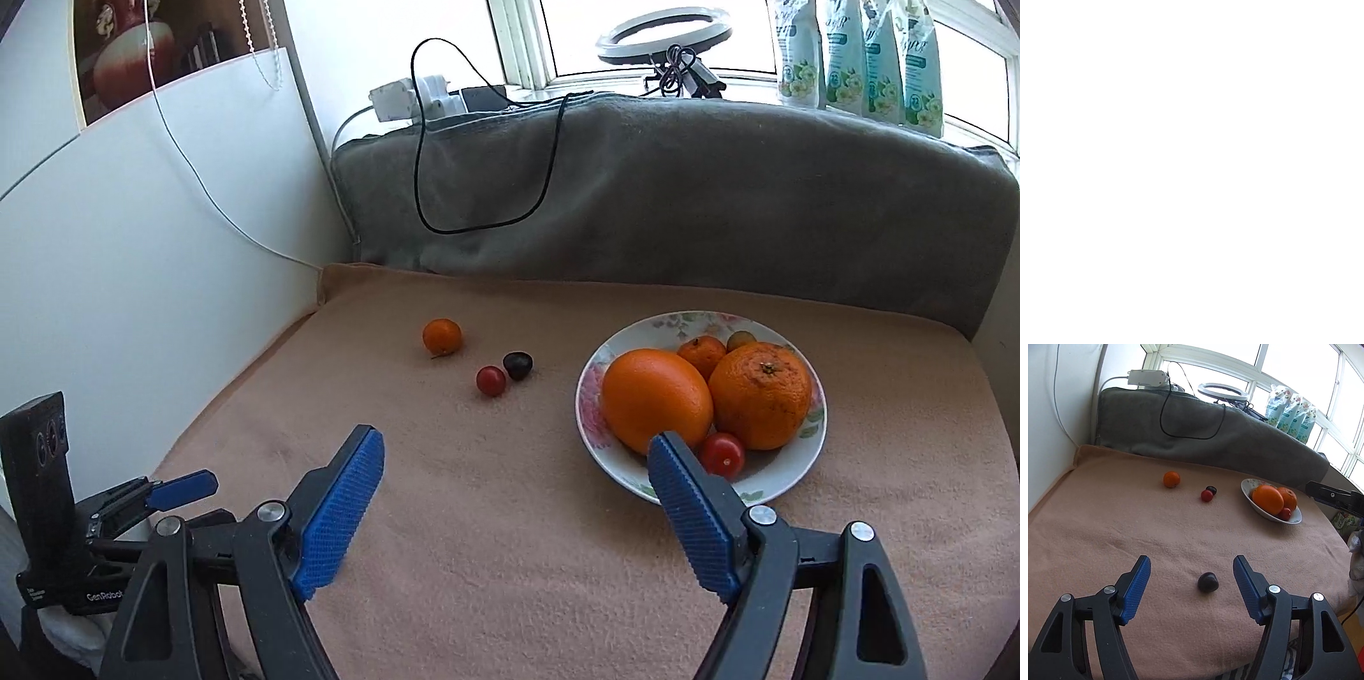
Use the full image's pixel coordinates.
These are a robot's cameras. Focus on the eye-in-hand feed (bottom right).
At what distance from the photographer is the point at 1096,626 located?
0.044m

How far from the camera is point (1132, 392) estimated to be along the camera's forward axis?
0.308 m

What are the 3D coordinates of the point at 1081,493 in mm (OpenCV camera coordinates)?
(-223, -39, 254)

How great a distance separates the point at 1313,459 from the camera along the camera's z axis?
459 mm

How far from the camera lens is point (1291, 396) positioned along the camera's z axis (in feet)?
1.591

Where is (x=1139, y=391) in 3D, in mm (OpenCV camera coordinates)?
(-147, -318, 313)

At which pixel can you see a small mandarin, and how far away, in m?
(1171, 478), 0.329 m

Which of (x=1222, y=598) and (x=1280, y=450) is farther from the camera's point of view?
(x=1280, y=450)

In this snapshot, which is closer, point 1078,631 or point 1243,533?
point 1078,631

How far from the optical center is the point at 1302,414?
1.645 ft

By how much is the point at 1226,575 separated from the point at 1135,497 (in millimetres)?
211

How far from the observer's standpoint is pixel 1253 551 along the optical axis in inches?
9.86

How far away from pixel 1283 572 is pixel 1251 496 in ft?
0.689

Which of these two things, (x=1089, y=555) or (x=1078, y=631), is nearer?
(x=1078, y=631)

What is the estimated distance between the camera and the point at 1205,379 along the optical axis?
34.35 inches

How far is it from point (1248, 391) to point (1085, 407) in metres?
1.135

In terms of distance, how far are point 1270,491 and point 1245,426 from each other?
19.8 cm

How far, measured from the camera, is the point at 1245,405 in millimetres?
452

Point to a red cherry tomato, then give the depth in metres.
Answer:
(1207, 495), 0.328 metres
